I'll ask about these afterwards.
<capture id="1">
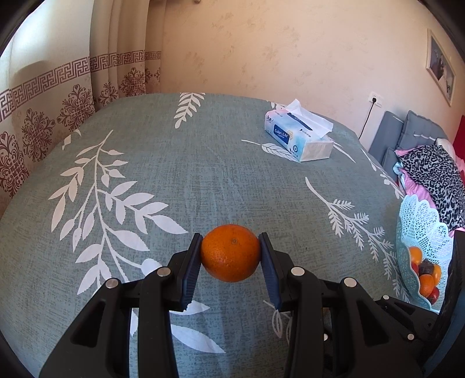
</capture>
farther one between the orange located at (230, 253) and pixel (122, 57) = pixel (122, 57)
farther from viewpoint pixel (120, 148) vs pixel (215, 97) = pixel (215, 97)
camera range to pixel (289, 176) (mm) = 258
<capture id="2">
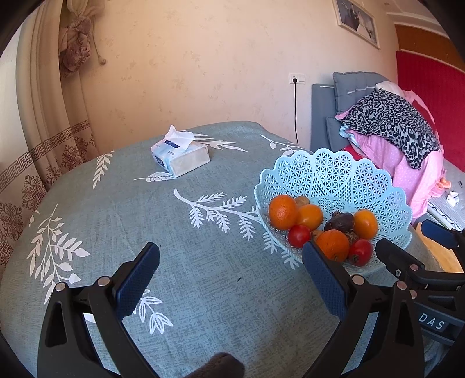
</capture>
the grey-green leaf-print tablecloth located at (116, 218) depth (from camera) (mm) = 267
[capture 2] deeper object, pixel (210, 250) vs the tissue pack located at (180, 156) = tissue pack located at (180, 156)
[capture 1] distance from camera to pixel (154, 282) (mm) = 68
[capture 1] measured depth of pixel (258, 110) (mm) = 402
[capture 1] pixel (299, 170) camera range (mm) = 272
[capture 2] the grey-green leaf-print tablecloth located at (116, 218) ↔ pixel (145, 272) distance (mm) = 238
